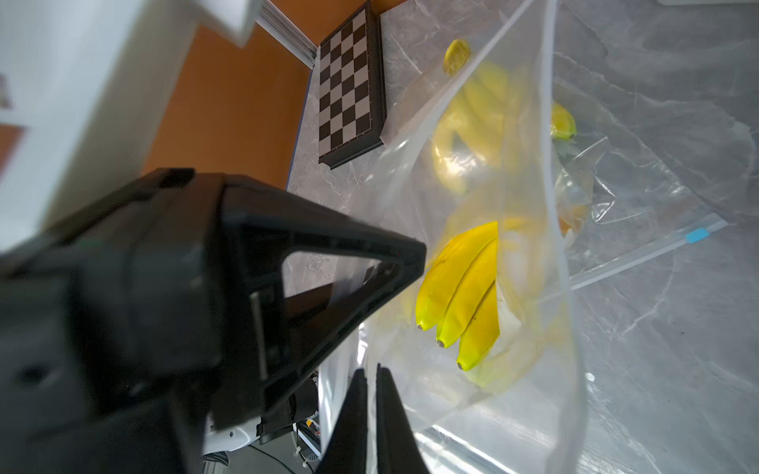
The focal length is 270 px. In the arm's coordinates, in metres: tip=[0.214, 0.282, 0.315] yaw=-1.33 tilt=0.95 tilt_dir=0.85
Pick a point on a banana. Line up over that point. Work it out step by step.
Banana: pixel (449, 324)
Going straight down, the gripper lands at: (528, 333)
Error right in the image ~ -0.050 m
Error up in the image ~ 0.011 m
Image right, in the arm's axes = (cos(yaw), sin(yaw)) = (cos(-1.33), sin(-1.33)) = (0.238, -0.971)
Image up, in the arm's axes = (-sin(yaw), cos(yaw)) = (0.971, 0.238)
Move = error right * image right + error up * image up = -0.050 * (0.238, -0.971) + 0.011 * (0.971, 0.238) = (-0.001, 0.051) m
Goal = tip + move = (0.214, 0.282) + (-0.001, 0.051) = (0.213, 0.333) m
Distance to move = sqrt((-0.001)**2 + 0.051**2) = 0.051 m
Already lined up (within 0.02 m)? 0.051 >= 0.02, so no
